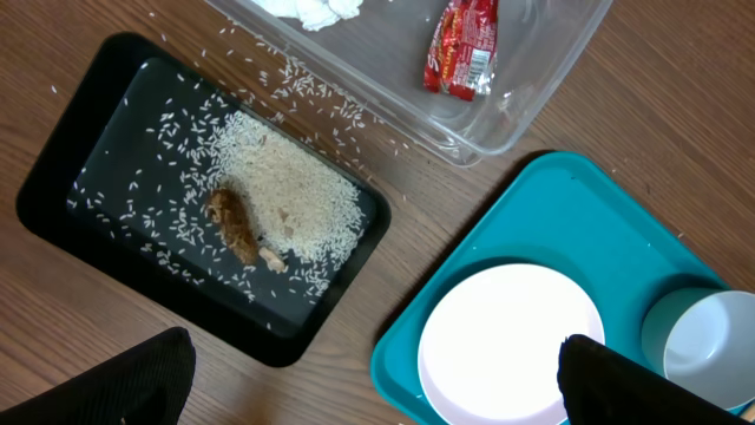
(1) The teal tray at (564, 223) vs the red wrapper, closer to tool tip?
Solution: The red wrapper.
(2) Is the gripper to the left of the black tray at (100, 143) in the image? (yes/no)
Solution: No.
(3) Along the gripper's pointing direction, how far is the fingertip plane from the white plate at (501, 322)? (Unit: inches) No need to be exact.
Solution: 9 inches.
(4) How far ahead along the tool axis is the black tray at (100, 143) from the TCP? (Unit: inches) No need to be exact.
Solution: 10 inches.
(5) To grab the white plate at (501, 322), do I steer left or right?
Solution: Right.
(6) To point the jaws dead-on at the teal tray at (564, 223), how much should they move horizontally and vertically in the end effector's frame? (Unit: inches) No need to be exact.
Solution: Right by 7 inches, then down by 4 inches.
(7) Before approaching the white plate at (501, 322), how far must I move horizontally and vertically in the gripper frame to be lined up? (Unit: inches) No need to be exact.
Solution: Right by 5 inches, then down by 8 inches.
